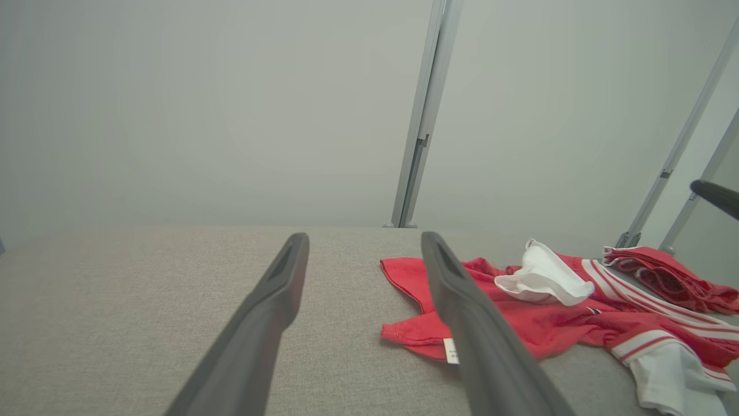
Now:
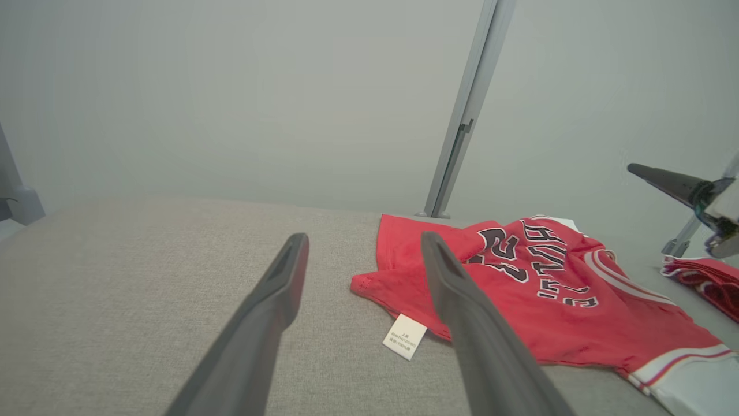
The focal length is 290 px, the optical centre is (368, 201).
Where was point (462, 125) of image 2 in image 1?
[419, 139]
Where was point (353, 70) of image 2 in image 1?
[312, 93]
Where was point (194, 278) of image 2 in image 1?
[158, 300]
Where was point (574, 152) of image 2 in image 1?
[524, 159]
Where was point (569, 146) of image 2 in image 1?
[519, 154]
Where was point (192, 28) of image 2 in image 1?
[152, 60]
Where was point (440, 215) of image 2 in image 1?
[407, 225]
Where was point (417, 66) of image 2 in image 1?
[373, 87]
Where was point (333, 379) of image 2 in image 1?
[291, 380]
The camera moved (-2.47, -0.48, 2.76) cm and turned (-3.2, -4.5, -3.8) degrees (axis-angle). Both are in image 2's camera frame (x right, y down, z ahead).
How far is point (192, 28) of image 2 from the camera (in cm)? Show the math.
Same point in image 1: (152, 60)
Lens distortion: too large to triangulate
Depth: about 51.1 cm
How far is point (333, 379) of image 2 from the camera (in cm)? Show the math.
Same point in image 1: (291, 380)
Lens distortion: small
Without the rotation = (291, 380) rotated by (3.2, 4.5, 3.8) degrees = (306, 351)
Disparity in y = 351 - 379 = -28 px
Pixels from centre = 351 - 201 = 150 px
Depth = (focal length * move down - pixels from centre * move ahead) / disparity = (290 * (-0.48) - 150 * 2.76) / (-28) = (-139.2 - 414) / (-28) = -553.2 / (-28) = 19.8 cm
